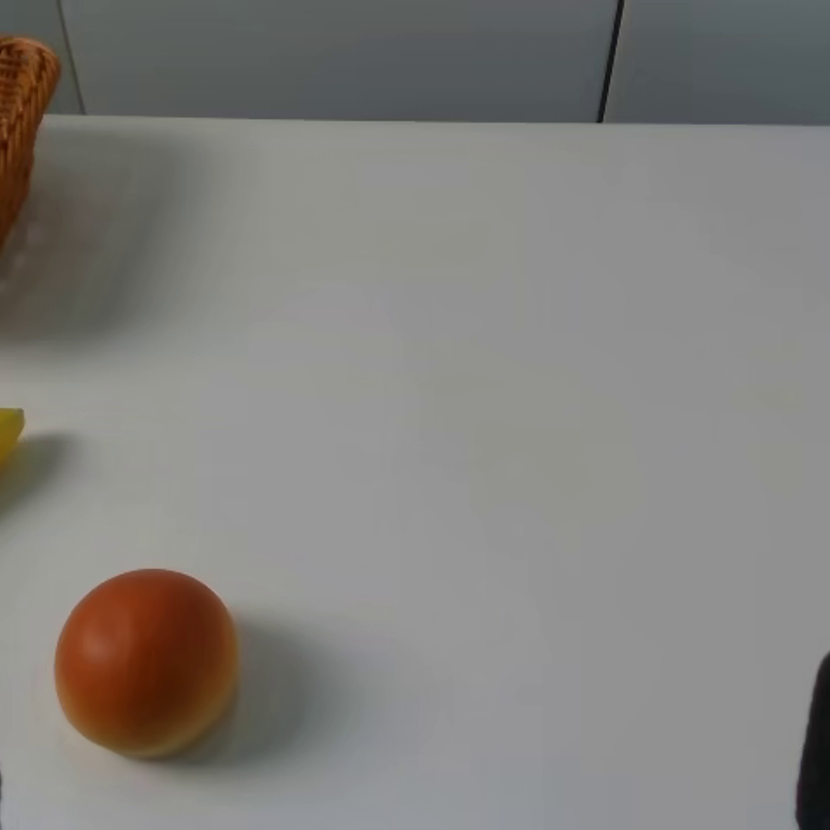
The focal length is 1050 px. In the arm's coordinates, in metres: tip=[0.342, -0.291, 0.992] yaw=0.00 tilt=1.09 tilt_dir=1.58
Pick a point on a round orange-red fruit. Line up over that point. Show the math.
Round orange-red fruit: pixel (147, 661)
Spot straight below the gripper: below the image
Error right in the image ≈ -0.071 m
Error up in the image ≈ 0.109 m
Image right, in the arm's axes = (cos(yaw), sin(yaw)) = (cos(0.00), sin(0.00)) = (1.000, 0.000)
Image up, in the arm's axes = (-sin(yaw), cos(yaw)) = (0.000, 1.000)
Move = error right × image right + error up × image up = -0.071 × (1.000, 0.000) + 0.109 × (0.000, 1.000) = (-0.071, 0.109) m
New position = tip + move = (0.342, -0.291) + (-0.071, 0.109) = (0.271, -0.182) m
Length of the move = √((-0.071)² + 0.109²) = 0.130 m
Lined up already (within 0.02 m)? 0.130 ≥ 0.02, so no
